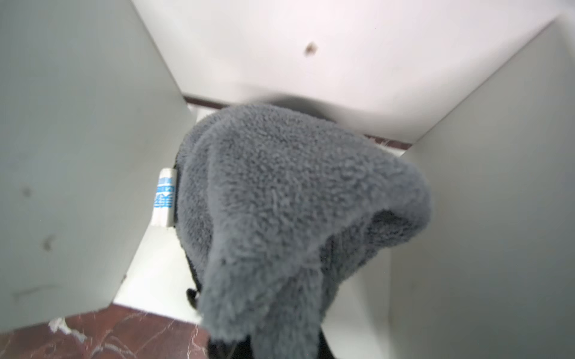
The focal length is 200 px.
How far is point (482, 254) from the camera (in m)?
0.085
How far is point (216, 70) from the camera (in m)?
0.127
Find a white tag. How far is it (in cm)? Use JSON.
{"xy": [165, 196], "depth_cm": 10.0}
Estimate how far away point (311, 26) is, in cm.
9.1
